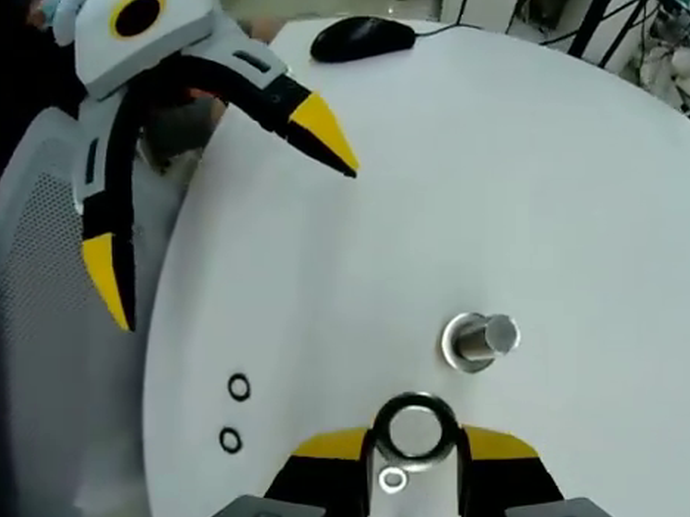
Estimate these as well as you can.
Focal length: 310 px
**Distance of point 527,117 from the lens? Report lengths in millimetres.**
238

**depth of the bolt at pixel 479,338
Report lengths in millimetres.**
128

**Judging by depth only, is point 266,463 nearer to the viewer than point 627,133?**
Yep

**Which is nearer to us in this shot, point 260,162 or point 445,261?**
point 445,261

